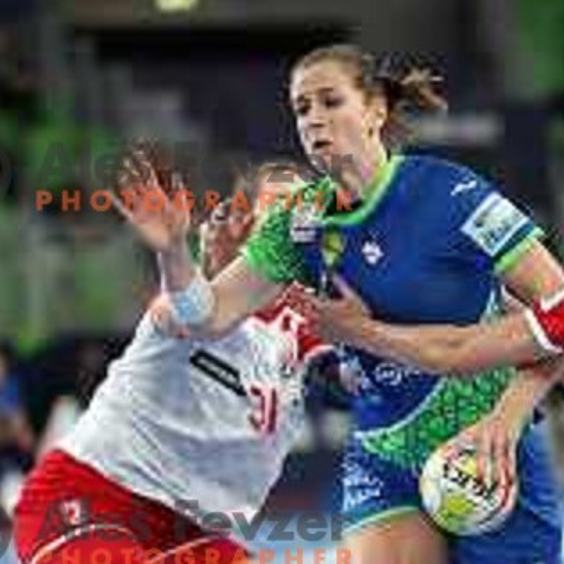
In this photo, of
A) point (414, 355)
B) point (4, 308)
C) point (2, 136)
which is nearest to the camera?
point (414, 355)

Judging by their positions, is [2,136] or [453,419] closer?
[453,419]

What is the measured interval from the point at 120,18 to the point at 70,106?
2771 millimetres

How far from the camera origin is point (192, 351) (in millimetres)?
7502

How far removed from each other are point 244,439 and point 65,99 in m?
16.0

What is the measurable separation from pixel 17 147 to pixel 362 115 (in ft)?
51.1

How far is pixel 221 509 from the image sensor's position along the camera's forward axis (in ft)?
25.0

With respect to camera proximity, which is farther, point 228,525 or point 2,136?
point 2,136

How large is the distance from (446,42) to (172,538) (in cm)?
1836

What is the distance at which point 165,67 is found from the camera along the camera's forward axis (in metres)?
25.1

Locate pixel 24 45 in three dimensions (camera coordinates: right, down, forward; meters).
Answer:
(-2.20, -2.02, 23.38)

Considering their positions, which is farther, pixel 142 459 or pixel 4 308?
pixel 4 308

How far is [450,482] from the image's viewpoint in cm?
680

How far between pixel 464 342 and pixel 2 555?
10514 millimetres

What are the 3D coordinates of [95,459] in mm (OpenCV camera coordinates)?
(-517, 492, 7562)

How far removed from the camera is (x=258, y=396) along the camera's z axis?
7547 millimetres

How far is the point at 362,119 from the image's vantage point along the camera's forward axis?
7093 mm

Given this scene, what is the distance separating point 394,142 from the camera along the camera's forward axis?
24.0 feet

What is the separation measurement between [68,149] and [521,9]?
15.3 feet

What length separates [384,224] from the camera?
7081mm

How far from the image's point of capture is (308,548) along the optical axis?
16.6 meters

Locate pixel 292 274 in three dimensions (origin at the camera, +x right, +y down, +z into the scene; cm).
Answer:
(3, -2, 723)

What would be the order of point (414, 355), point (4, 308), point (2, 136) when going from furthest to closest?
1. point (2, 136)
2. point (4, 308)
3. point (414, 355)
